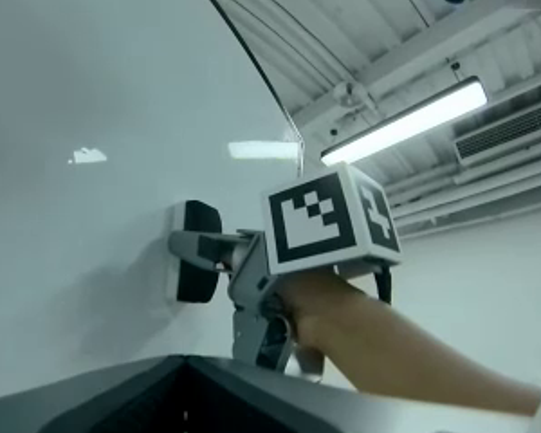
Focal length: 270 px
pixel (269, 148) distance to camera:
53.2 centimeters
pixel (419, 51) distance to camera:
142.3 centimeters
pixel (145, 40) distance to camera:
25.9 centimeters
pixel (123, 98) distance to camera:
22.9 centimeters
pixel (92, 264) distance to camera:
18.7 centimeters
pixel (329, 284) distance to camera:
20.4 centimeters
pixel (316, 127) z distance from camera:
190.9 centimeters
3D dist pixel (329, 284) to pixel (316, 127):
185.3 centimeters
